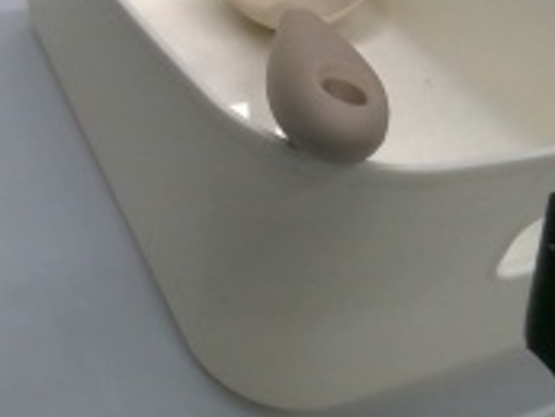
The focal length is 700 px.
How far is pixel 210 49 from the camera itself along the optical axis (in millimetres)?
339

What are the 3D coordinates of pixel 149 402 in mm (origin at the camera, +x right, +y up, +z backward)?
(-37, -55, -196)

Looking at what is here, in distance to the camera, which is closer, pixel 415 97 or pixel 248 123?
pixel 248 123

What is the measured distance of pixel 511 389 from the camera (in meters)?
0.226

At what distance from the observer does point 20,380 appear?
191mm

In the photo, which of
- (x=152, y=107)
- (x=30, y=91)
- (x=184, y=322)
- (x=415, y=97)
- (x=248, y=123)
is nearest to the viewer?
(x=248, y=123)

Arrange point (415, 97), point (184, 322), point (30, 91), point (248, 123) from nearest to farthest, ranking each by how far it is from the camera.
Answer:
point (248, 123), point (184, 322), point (30, 91), point (415, 97)

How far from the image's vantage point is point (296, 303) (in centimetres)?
15.9

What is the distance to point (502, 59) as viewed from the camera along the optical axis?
1.077 ft

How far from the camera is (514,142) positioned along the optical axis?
32.1 centimetres

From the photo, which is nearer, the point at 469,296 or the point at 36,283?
the point at 469,296

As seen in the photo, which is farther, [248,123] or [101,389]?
[101,389]

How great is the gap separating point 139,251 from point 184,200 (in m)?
0.072

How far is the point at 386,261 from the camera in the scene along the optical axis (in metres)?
0.153

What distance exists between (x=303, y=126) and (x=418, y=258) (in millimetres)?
50

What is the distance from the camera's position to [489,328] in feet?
0.666

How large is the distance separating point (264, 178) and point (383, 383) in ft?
0.296

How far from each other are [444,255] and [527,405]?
0.286ft

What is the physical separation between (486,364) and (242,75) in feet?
0.543

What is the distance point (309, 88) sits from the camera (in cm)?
12.3

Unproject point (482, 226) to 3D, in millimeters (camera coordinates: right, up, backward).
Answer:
(42, -4, -157)

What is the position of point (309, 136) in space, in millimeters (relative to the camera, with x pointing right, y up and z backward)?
(5, 12, -120)

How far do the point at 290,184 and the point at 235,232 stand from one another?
25mm
